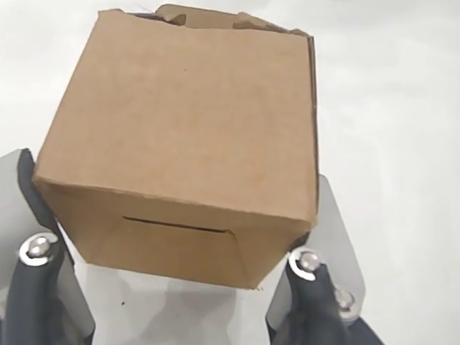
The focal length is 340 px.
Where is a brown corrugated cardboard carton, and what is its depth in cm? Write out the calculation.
Position in the image: (179, 155)
Edges: (53, 122), (317, 162)
Size in the image = sqrt((317 - 53)**2 + (162 - 122)**2) = 267 px
Real size ~ 7.5 cm
Distance from the camera = focal length * real size / size in the image = 340 * 7.5 / 267 = 9.6 cm
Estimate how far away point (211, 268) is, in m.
0.129
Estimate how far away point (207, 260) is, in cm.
12.1
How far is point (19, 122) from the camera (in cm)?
20.3
